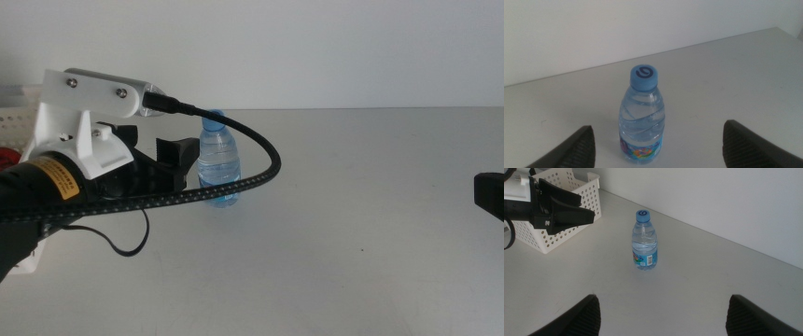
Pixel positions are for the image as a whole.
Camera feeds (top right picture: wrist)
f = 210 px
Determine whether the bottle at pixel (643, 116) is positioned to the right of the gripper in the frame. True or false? false
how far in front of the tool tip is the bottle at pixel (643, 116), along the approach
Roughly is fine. 13 cm
